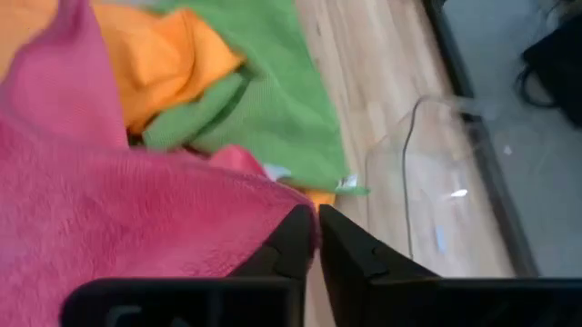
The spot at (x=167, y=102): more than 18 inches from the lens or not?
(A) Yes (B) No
B

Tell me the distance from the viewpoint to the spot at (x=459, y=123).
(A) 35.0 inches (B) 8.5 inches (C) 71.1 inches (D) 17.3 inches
D

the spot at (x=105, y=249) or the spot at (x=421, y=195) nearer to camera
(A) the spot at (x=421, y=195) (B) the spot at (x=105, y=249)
B

